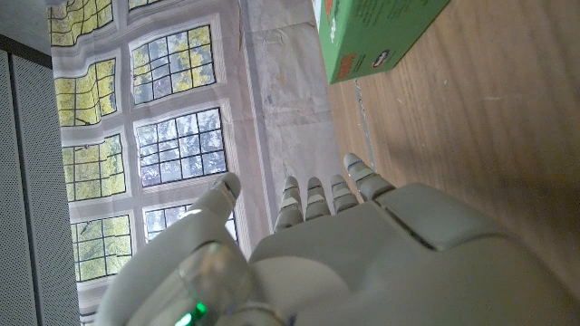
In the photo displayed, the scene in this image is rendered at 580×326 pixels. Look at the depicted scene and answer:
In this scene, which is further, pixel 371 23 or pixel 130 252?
pixel 130 252

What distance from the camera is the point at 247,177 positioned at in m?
0.548

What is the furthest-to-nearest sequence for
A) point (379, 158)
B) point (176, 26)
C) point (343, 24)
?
point (176, 26)
point (379, 158)
point (343, 24)

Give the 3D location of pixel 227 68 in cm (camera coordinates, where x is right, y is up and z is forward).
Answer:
(-16.3, 25.9, 56.8)

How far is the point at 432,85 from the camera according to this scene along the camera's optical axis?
0.405ft

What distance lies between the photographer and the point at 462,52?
0.320ft

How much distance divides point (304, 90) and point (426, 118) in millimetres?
435

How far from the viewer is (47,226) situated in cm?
106.8

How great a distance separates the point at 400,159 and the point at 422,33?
0.318 ft

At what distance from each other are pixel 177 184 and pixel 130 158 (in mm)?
189

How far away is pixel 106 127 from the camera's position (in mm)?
661

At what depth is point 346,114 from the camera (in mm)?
361

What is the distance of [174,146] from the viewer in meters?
0.598

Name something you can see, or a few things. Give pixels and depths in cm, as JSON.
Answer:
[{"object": "green box", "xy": [376, 36], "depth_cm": 11.8}]

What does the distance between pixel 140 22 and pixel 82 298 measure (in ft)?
2.717

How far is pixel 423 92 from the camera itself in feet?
0.440

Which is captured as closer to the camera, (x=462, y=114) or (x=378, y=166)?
(x=462, y=114)

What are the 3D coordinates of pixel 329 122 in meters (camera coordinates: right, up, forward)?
(0.115, 0.110, 0.528)
